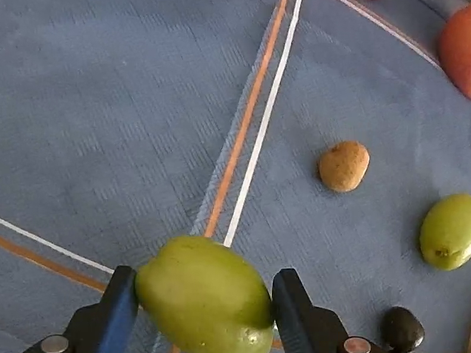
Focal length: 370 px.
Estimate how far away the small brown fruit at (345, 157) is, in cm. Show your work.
Actual size ~ 2.6 cm
Endpoints: (330, 189), (354, 141)
Size in pixels = sqrt((354 - 330)**2 + (189 - 141)**2) = 54 px
Distance = focal length * actual size / size in pixels = 370 * 2.6 / 54 = 17.8 cm
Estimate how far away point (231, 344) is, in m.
0.11
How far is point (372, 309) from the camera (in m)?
0.17
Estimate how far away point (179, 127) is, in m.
0.16
